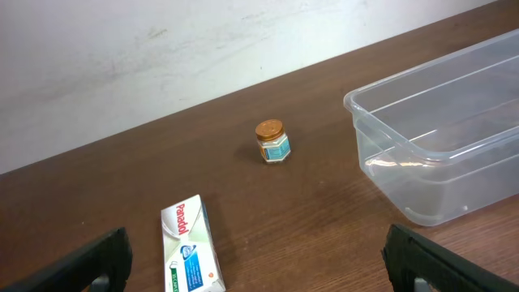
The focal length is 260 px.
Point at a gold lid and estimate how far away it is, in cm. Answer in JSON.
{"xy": [269, 128], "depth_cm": 37.1}
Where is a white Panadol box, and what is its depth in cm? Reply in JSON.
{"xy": [192, 248], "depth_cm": 26.5}
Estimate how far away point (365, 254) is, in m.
0.24
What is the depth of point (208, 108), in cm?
58.6
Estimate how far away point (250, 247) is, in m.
0.28
